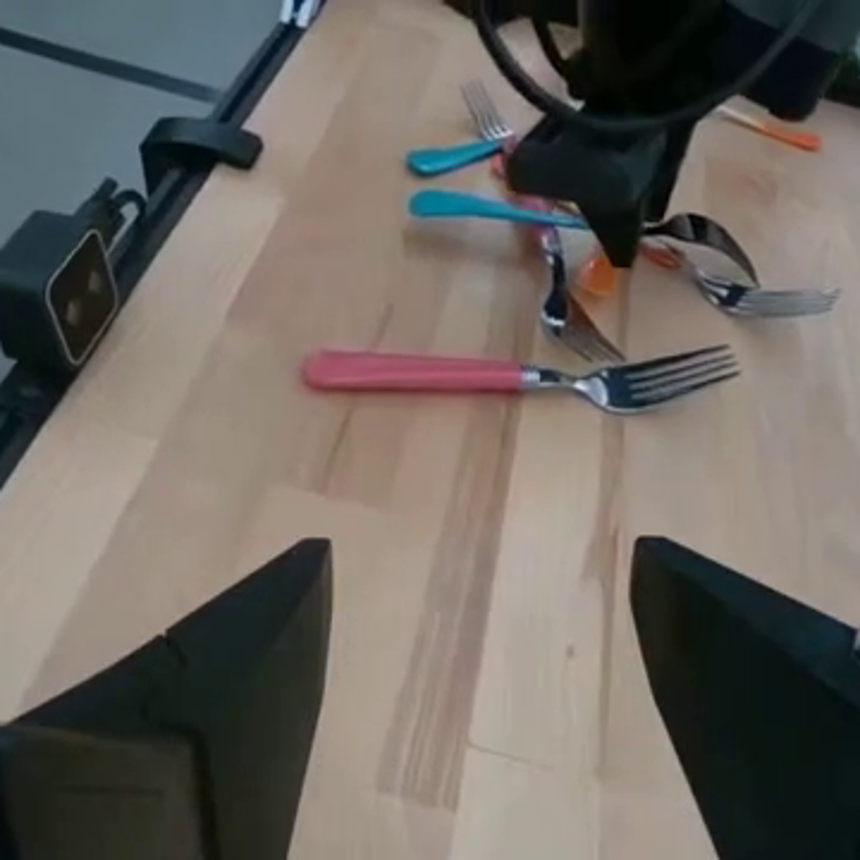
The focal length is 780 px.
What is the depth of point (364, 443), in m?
0.322
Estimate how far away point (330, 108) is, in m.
0.465
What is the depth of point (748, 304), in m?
0.413
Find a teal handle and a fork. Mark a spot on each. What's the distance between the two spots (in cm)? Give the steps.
Teal handle: pixel (431, 163), depth ~ 44.2 cm
Fork: pixel (627, 390), depth ~ 36.0 cm
Gap across the image ~ 16.1 cm
Depth gap = 44.2 - 36.0 = 8.2 cm
Distance = sqrt(gap across the image**2 + depth gap**2) = sqrt(16.1**2 + 8.2**2) = 18.1 cm
